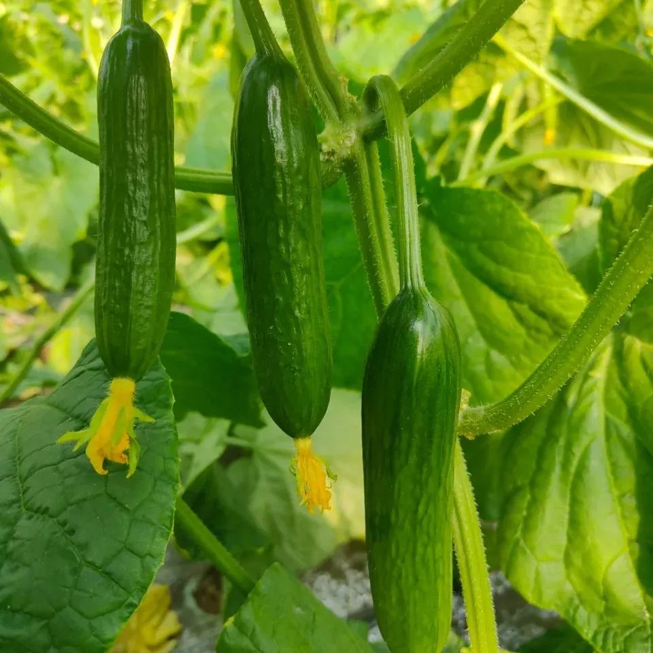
For real, which is bigger: the dark green cucumber located at <283, 244> or the yellow petal located at <112, 427>?
The dark green cucumber, I'd say.
Please check if the dark green cucumber located at <283, 244>'s width goes beyond 1cm. Answer yes or no.
Yes.
closest to cam between the cucumber stem located at <402, 175> and the large green leaf located at <496, 284>?
It's the cucumber stem.
